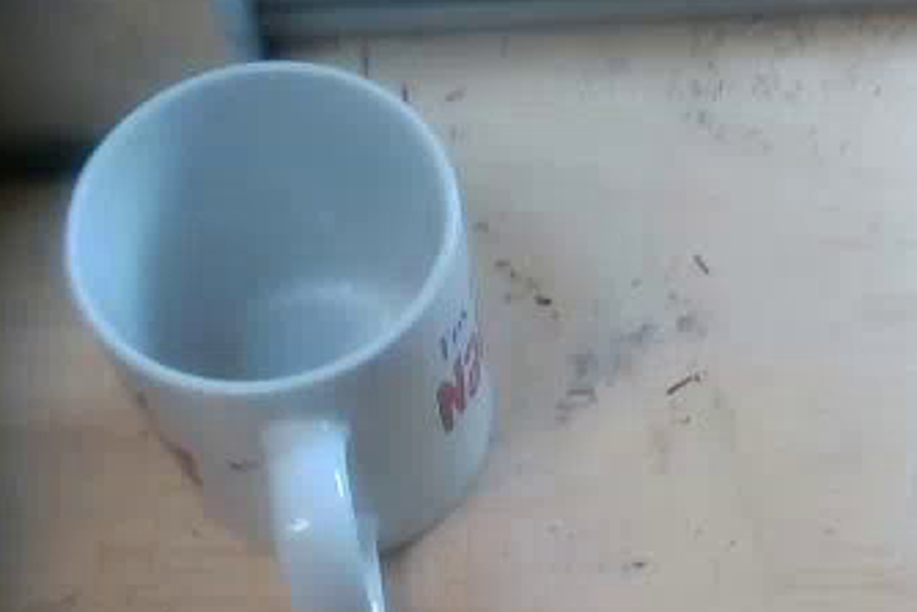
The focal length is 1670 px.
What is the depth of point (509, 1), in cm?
49.0
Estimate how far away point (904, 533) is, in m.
0.423
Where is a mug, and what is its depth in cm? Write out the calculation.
Pixel: (270, 278)
Endpoints: (166, 88), (449, 512)
Apparent span = sqrt((449 - 166)**2 + (512 - 88)**2) = 510 px
True span ~ 12.3 cm
Distance = focal length * true span / apparent span = 1670 * 12.3 / 510 = 40.3 cm
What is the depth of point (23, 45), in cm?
43.3
